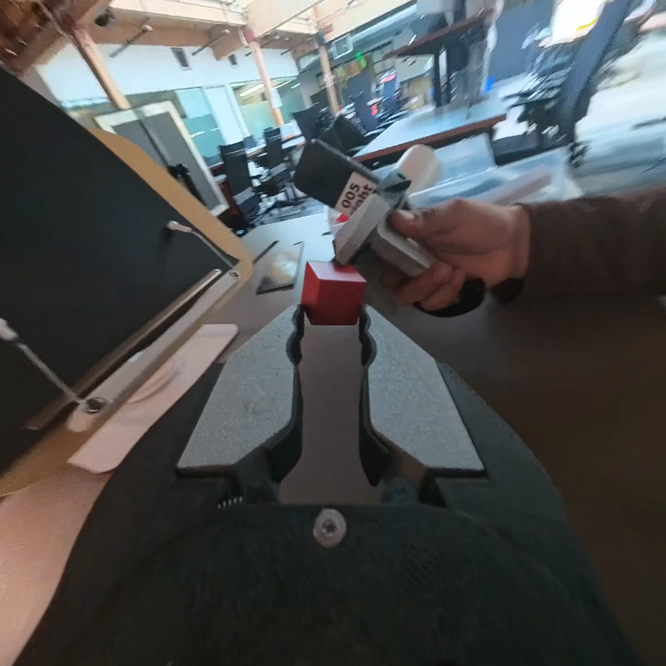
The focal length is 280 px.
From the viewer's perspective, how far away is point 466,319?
30.0 cm

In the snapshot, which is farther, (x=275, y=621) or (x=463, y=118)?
(x=463, y=118)

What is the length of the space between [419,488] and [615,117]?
4.853 meters

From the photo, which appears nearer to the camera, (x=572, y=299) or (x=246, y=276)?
(x=572, y=299)

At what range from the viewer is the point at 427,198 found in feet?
1.101

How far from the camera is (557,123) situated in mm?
1637

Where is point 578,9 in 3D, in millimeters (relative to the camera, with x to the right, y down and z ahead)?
(3537, -4663, 4032)

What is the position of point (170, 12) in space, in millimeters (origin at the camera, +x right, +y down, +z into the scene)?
(-2709, -5340, 4658)

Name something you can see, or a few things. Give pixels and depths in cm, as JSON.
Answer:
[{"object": "dark bench", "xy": [540, 396], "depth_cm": 21.3}, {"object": "red cube", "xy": [333, 296], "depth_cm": 13.3}]

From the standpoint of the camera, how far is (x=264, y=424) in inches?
2.89

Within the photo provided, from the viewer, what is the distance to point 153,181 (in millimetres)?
340

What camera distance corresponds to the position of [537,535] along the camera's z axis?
52 mm

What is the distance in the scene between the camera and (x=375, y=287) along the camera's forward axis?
222 mm

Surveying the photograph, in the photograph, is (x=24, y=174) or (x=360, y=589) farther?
(x=24, y=174)

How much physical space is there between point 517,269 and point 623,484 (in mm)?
175

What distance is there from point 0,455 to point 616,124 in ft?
15.504

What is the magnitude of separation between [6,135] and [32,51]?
7.224m

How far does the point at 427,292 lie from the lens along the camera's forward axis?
0.760ft
